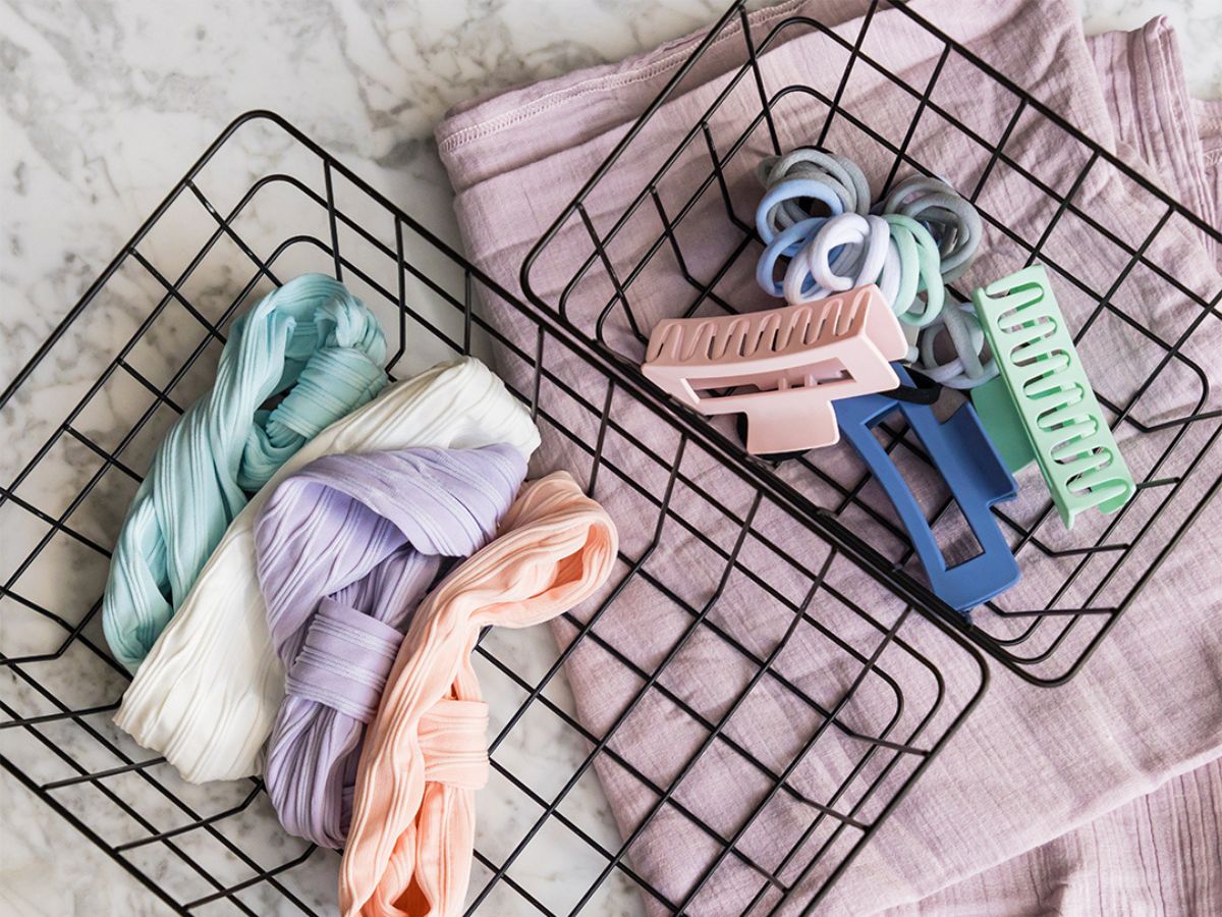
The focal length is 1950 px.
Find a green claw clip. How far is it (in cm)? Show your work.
Position in the image: (1045, 398)
Endpoints: (998, 281), (1101, 511)
Span in the image = √((1101 - 998)² + (511 - 281)²) = 252 px
Physical span ≈ 10.1 cm
Distance = focal length · physical span / span in the image = 1950 · 10.1 / 252 = 78.2 cm
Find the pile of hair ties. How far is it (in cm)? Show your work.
Position in the image: (875, 251)
Endpoints: (760, 170), (995, 361)
Span in the image = √((995 - 760)² + (361 - 170)²) = 303 px
Physical span ≈ 12.5 cm
Distance = focal length · physical span / span in the image = 1950 · 12.5 / 303 = 80.4 cm
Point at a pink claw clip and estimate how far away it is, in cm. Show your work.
Position in the image: (781, 365)
Endpoints: (647, 377), (905, 353)
Span in the image = √((905 - 647)² + (377 - 353)²) = 259 px
Physical span ≈ 10.1 cm
Distance = focal length · physical span / span in the image = 1950 · 10.1 / 259 = 76.0 cm
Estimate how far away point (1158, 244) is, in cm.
84.8
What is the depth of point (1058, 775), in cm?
82.4
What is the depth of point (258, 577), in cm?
77.1
